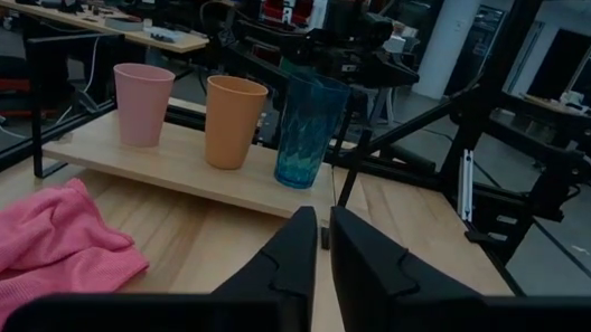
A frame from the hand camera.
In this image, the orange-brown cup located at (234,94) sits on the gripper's left.
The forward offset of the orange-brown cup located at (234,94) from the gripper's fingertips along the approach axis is 37.8 cm.
